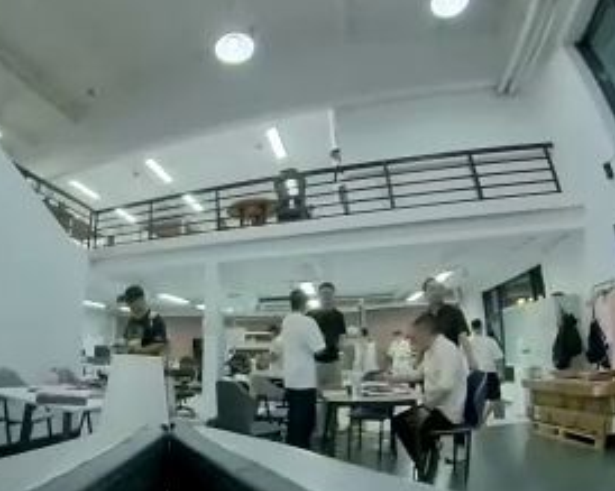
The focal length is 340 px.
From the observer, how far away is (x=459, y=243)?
480.5 cm

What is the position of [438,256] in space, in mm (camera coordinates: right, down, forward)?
(2009, 159, 5485)

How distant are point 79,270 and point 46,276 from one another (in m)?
0.606

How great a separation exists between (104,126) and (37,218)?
4.032 metres

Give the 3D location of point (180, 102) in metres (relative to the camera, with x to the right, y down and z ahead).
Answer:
(-2.123, -2.656, 5.612)

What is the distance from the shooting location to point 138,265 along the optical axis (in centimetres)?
495.8

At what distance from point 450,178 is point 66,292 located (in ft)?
17.236

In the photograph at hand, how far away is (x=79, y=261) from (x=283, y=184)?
3365 mm

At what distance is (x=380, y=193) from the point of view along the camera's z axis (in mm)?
5199

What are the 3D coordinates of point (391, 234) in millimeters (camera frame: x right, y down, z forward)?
(1106, -147, 4737)

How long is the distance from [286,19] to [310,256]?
365.9cm

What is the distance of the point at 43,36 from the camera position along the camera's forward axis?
12.495ft

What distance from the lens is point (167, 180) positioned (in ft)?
25.982

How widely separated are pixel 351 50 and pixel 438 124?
5.948ft

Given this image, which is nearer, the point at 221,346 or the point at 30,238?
the point at 30,238

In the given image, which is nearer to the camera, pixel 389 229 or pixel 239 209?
pixel 389 229

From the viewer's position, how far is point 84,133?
5684 millimetres

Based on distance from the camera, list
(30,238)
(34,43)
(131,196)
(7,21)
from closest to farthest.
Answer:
1. (30,238)
2. (7,21)
3. (34,43)
4. (131,196)

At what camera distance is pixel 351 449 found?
329.4 centimetres

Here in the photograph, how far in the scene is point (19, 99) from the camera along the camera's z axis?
15.298 ft

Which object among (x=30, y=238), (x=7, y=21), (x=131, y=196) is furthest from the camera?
(x=131, y=196)

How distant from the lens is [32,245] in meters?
2.437
